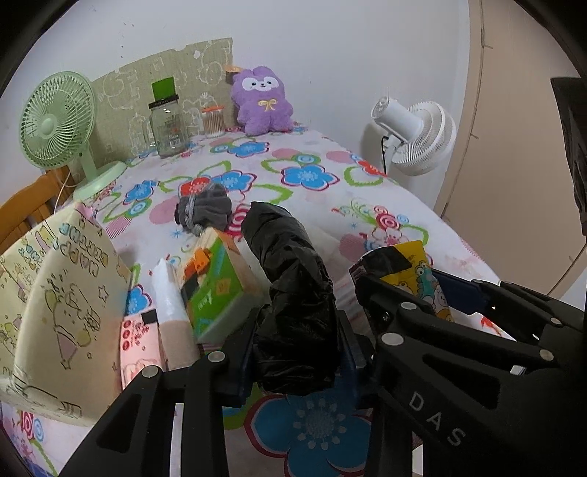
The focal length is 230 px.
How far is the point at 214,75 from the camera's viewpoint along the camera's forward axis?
0.434 metres

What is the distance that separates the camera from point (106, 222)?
0.262 m

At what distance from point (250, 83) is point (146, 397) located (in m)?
0.607

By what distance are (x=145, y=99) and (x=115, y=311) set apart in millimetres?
592

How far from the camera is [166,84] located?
1.042 feet

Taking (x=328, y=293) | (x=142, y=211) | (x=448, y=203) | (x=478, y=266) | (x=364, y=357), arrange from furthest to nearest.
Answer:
(x=448, y=203) → (x=142, y=211) → (x=478, y=266) → (x=328, y=293) → (x=364, y=357)

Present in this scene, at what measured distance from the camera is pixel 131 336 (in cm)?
13.6

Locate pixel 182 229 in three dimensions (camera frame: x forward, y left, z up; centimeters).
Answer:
(23.8, 13.2, 3.2)

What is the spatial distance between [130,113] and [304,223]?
1.990 feet

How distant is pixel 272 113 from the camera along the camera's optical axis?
451 millimetres

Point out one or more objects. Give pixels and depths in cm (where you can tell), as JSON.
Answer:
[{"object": "black crinkly plastic roll", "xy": [290, 286], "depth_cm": 9.5}, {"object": "pink pack", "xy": [138, 341], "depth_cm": 13.3}, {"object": "green tissue box", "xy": [213, 290], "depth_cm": 13.7}, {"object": "flowered bed cover", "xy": [312, 176], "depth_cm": 31.2}, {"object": "cream cartoon-printed bag", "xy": [55, 305]}]

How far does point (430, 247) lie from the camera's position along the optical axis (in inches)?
8.35

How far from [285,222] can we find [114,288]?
16.2 cm

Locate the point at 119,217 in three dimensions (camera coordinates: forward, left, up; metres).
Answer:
(0.268, 0.275, 0.061)

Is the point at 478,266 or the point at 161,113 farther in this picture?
the point at 161,113

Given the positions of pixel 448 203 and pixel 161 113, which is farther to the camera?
pixel 448 203

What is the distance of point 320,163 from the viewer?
1.140ft

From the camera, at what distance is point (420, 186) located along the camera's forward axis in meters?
1.051
